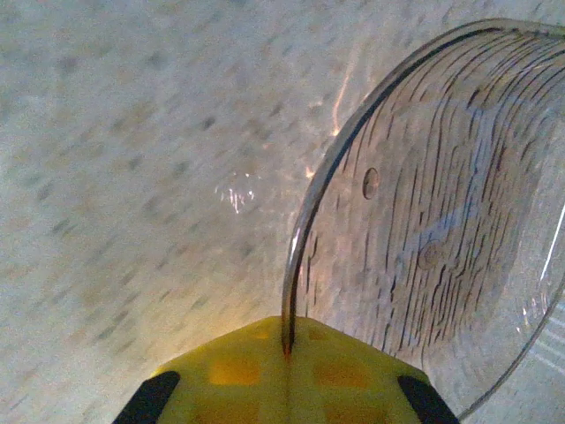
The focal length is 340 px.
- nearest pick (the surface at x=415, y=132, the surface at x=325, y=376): The surface at x=325, y=376
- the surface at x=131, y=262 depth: 7.5 cm
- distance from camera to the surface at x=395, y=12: 8.7 cm
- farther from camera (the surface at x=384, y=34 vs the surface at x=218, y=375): The surface at x=384, y=34
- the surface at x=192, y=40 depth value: 6.7 cm
